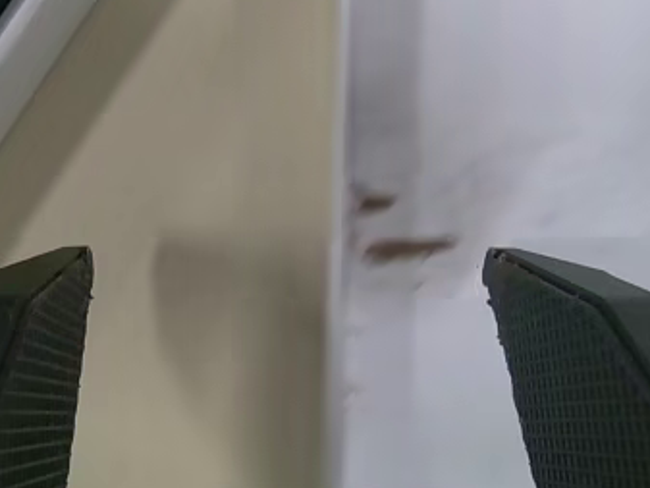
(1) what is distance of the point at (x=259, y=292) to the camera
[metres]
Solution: 0.116 m.
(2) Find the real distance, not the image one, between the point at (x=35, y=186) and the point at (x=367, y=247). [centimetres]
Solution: 5.1 cm.
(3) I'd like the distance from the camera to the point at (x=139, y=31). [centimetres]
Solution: 11.5 cm.
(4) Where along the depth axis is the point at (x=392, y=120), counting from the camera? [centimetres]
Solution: 11.6 cm.
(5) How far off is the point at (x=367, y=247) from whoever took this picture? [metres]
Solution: 0.116 m.
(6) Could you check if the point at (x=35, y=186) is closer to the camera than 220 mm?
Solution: Yes.
